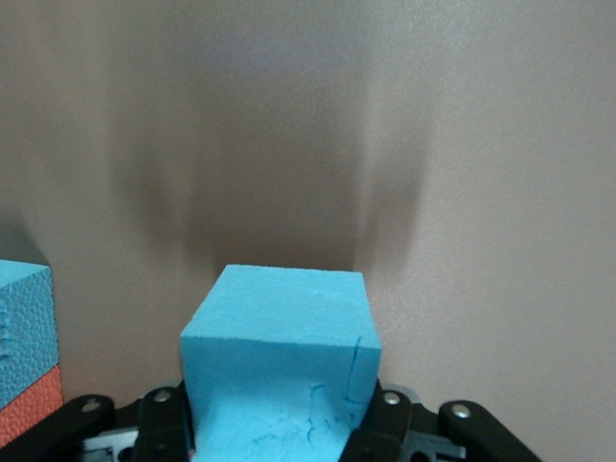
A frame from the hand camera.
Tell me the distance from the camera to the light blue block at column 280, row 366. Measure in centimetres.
10.9 centimeters.
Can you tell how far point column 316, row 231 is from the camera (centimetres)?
17.9 centimeters.
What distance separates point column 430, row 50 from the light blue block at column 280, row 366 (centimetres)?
13.9 centimeters.
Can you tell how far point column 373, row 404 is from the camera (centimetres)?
11.2 centimeters.
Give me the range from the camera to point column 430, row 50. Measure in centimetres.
15.6 centimeters.
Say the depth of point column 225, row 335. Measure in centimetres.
10.8 centimeters.
